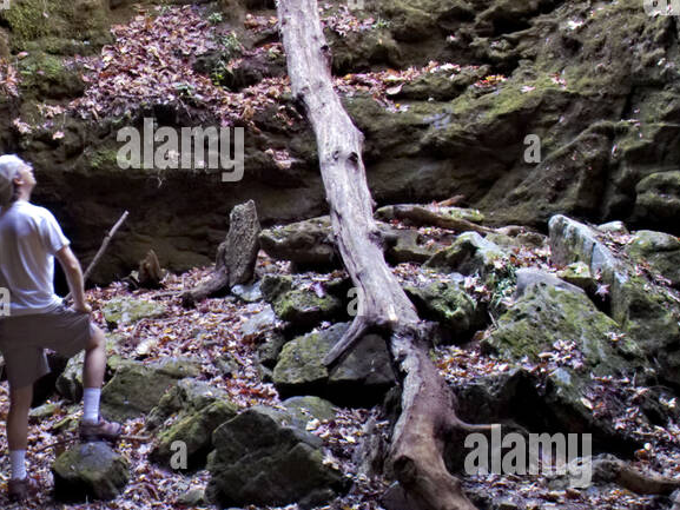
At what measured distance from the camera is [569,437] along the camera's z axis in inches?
276

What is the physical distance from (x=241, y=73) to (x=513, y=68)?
3081 mm

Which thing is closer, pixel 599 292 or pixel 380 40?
pixel 599 292

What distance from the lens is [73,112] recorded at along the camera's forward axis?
425 inches

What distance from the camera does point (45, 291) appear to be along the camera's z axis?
21.6 ft

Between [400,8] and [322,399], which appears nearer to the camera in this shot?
[322,399]

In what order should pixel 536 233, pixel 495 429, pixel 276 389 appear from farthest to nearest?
pixel 536 233 → pixel 276 389 → pixel 495 429

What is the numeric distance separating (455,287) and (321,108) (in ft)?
9.69

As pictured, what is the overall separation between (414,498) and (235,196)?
6.07 m

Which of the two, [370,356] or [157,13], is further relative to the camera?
[157,13]

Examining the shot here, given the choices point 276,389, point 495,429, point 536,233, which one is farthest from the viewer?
point 536,233

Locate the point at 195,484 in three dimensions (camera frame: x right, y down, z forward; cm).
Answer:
(-94, 148, 660)

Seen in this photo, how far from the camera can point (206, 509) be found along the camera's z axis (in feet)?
20.6

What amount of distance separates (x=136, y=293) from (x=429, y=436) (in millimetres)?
4936

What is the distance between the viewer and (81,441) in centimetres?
688

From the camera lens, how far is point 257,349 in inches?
339

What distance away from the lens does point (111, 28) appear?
38.7 ft

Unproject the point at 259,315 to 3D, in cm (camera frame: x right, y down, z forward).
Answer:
(-72, 54, 913)

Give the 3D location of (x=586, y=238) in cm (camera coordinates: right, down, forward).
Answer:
(210, -15, 928)

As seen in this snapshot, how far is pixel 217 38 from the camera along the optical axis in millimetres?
11958

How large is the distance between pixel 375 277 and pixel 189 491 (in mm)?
2596

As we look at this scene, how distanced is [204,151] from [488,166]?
3.09m

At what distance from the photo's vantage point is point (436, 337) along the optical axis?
8.20 meters
